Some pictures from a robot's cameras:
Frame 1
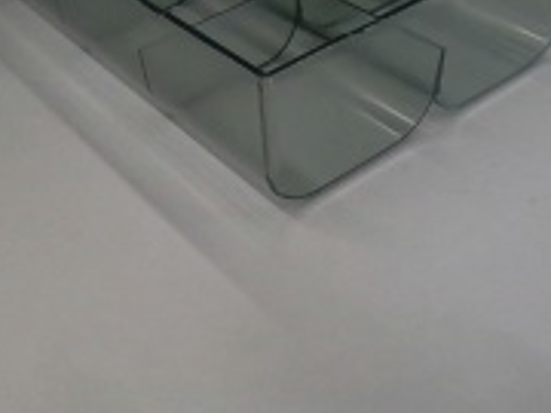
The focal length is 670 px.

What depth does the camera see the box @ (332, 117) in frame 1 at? Around 17.1 cm.
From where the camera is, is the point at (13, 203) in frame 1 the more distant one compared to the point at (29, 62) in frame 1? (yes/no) No.
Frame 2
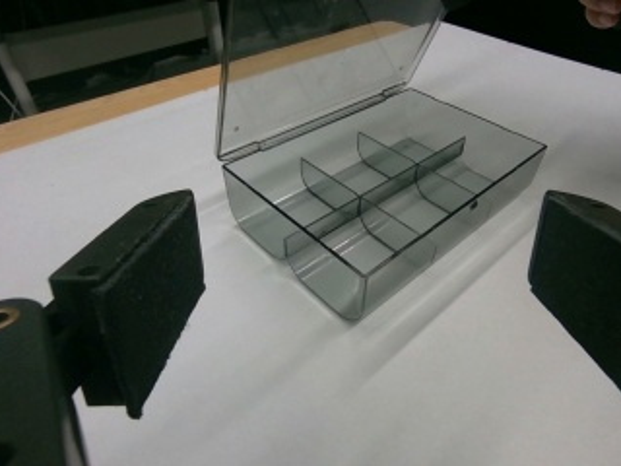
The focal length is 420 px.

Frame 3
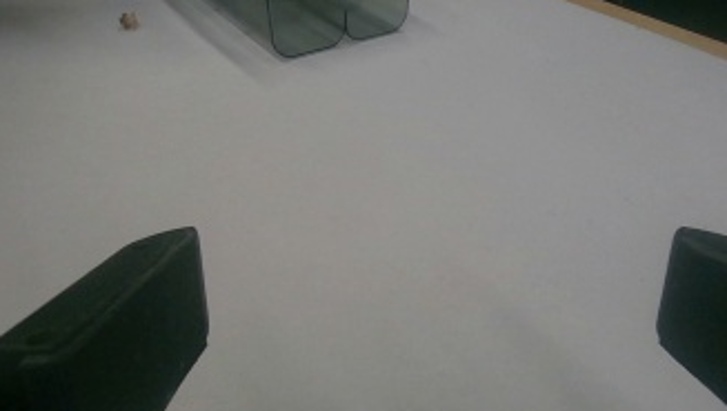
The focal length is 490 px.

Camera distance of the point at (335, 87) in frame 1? Around 16.5 cm.
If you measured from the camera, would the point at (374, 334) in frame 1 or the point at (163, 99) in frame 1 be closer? The point at (374, 334) in frame 1.
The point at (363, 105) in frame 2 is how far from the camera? Around 32.1 cm.
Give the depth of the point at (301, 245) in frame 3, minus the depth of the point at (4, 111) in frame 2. -135.5 cm.
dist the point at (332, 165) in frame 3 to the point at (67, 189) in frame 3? Around 12.8 cm.
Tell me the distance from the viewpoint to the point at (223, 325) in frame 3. Around 18.1 cm.
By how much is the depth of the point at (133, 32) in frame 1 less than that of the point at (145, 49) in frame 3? 16.1 cm.
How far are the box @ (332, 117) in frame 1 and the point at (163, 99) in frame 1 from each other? Around 6.1 cm.
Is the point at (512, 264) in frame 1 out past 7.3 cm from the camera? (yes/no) Yes.
